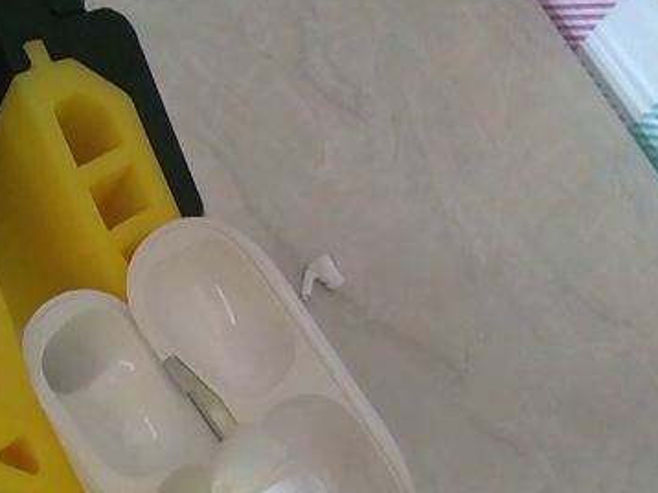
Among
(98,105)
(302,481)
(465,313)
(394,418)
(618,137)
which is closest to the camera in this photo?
(302,481)

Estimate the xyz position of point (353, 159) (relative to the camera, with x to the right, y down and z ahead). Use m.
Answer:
(0.017, -0.061, 0.518)

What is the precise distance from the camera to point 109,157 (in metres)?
0.11

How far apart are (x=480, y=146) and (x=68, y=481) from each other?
50.4 cm

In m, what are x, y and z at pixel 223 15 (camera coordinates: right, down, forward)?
(-0.080, -0.173, 0.547)

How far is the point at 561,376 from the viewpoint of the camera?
0.48 m

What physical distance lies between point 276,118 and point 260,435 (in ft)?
1.43

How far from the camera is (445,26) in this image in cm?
62.3

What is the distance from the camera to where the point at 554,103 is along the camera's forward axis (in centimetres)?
61.8

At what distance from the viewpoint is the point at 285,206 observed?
1.572 feet

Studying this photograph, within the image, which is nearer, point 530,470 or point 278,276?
point 278,276

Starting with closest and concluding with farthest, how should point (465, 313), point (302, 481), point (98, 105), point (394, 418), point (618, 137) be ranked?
point (302, 481), point (98, 105), point (394, 418), point (465, 313), point (618, 137)

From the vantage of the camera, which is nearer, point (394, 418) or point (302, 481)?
point (302, 481)

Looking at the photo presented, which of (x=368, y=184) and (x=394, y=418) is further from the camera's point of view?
(x=368, y=184)

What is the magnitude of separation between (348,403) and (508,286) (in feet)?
1.37

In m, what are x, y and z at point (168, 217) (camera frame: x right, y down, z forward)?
(-0.027, -0.005, 0.120)

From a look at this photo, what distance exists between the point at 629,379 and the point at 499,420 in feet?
0.36

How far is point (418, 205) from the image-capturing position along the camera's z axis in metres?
0.52

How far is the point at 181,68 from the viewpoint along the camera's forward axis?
50.8cm

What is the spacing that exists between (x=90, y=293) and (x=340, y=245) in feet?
1.23

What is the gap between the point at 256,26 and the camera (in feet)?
1.81

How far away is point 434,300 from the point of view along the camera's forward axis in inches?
18.91
